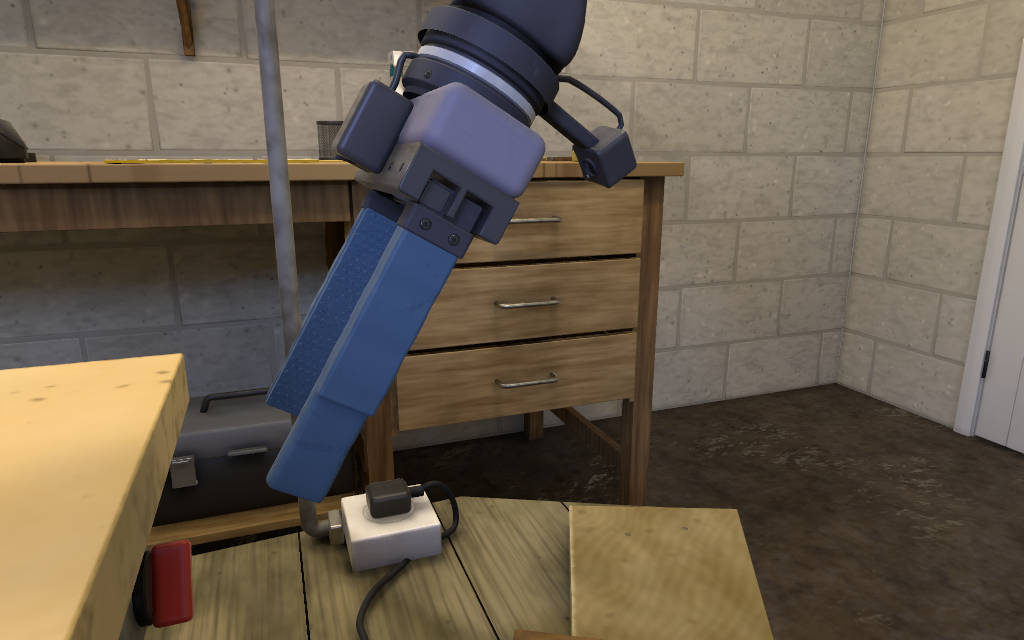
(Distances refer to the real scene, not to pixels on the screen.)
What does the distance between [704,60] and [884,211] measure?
901 mm

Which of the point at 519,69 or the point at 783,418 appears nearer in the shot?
the point at 519,69

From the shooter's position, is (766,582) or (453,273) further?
(766,582)

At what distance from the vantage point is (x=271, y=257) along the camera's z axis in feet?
5.78

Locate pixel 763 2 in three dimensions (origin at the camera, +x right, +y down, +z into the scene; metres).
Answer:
(0.822, -1.038, 2.114)

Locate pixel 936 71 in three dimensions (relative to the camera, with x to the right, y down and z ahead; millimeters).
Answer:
(1401, -820, 2133)

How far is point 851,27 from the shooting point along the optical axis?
2259mm

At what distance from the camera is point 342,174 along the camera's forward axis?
1.09 meters

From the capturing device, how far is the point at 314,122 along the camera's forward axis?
1.72 metres

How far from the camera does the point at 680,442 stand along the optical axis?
2.08m

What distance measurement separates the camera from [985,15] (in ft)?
6.49

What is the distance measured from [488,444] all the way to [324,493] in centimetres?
182.6

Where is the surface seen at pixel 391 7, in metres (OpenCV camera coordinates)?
(-0.321, -0.833, 1.723)

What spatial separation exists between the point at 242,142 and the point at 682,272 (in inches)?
56.70

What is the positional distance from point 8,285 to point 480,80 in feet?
5.78

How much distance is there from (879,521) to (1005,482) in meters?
0.51

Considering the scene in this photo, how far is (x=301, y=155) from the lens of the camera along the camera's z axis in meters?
1.73

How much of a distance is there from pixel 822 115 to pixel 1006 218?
670 millimetres

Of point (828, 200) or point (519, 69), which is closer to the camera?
point (519, 69)

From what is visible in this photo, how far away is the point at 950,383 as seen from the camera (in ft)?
7.15

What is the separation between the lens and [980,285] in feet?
6.71

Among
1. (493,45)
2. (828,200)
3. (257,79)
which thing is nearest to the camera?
(493,45)

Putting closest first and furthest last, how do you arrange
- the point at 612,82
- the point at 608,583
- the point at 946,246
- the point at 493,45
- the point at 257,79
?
the point at 493,45
the point at 608,583
the point at 257,79
the point at 612,82
the point at 946,246
